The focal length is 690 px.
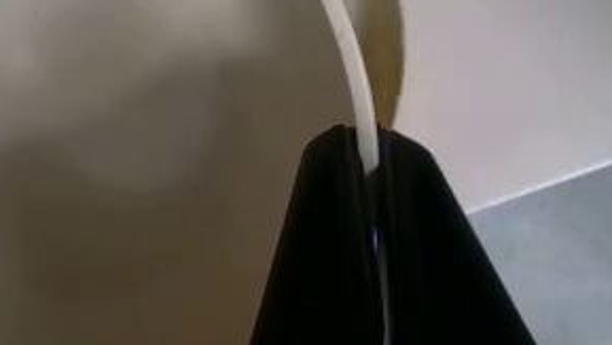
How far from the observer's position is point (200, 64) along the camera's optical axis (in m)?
0.178

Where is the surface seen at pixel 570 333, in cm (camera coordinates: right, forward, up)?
(23.2, 59.7, -14.1)

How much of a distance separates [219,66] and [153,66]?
0.019 m

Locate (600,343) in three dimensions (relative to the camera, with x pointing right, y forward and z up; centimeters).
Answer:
(25.5, 59.1, -14.9)

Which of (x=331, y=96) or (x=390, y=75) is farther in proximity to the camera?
(x=390, y=75)

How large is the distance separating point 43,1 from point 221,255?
0.082 m

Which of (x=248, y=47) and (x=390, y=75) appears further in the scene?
(x=390, y=75)

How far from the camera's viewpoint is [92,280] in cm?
18.1

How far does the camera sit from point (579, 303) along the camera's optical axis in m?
0.595

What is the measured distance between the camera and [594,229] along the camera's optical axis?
1.940ft

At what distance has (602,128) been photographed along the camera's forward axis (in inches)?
8.01

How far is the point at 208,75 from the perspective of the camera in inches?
6.97

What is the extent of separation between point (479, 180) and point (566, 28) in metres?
0.053

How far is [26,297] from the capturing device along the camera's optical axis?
0.178 meters

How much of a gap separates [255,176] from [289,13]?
41 millimetres

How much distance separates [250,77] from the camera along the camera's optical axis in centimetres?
16.8

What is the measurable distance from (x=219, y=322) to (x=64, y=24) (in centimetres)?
8.9

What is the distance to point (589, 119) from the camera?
20.4 cm

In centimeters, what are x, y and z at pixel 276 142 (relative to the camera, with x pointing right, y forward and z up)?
(-0.7, 16.4, 0.7)

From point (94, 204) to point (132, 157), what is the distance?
0.054 feet
